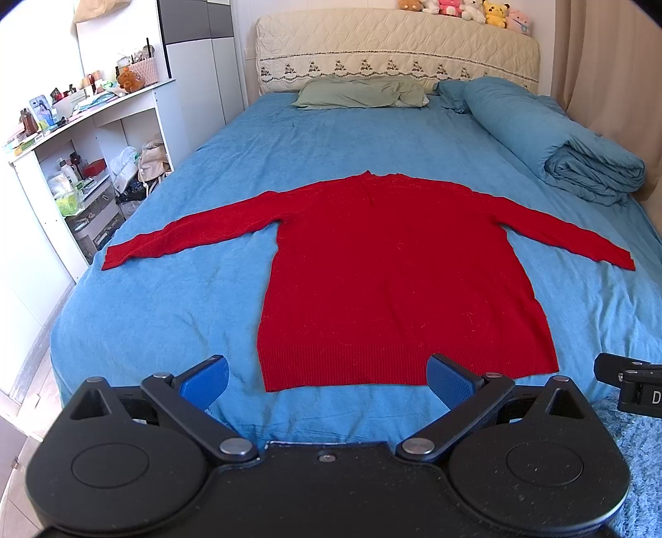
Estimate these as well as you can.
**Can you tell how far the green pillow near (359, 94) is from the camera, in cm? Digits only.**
128.9

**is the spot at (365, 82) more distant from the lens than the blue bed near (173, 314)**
Yes.

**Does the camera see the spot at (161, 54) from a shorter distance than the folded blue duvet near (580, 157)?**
No.

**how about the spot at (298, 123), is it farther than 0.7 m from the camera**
Yes.

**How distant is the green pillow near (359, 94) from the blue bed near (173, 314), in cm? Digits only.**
141.9

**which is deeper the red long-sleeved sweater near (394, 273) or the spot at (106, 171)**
spot at (106, 171)

